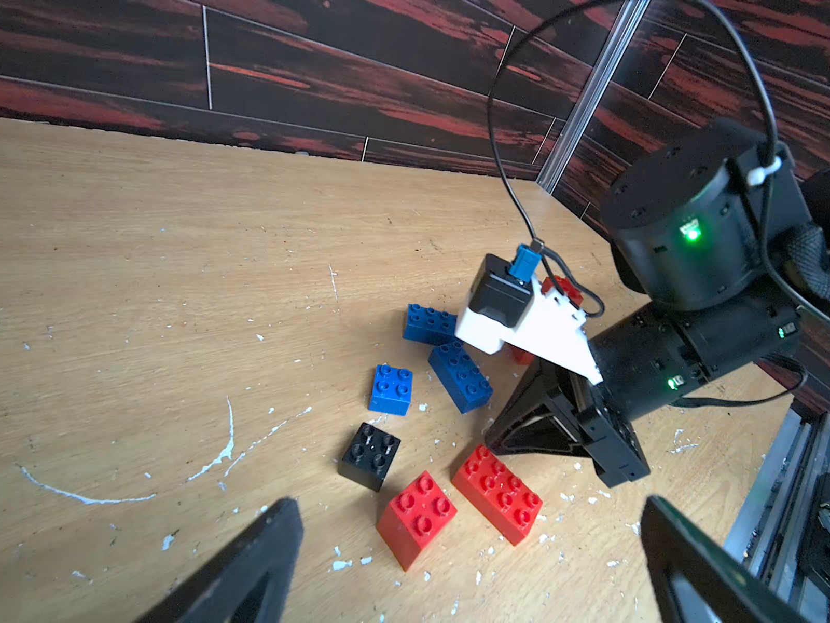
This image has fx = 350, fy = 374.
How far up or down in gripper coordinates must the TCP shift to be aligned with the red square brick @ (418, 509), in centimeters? down 10.7 centimeters
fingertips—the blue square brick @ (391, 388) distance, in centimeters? roughly 20.3 centimeters
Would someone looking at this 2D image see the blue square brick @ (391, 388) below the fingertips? no
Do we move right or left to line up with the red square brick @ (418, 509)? left
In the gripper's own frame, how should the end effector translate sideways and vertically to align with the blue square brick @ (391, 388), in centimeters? left 5.8 centimeters, down 9.4 centimeters
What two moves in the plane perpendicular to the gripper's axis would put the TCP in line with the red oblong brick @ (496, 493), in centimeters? right 2.5 centimeters, down 13.7 centimeters
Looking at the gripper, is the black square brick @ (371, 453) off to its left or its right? left
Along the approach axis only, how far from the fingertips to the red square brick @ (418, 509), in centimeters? roughly 7.7 centimeters
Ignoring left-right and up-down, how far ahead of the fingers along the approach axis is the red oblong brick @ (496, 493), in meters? roughly 0.110 meters
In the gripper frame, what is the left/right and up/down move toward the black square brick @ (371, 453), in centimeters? left 6.4 centimeters, down 10.4 centimeters
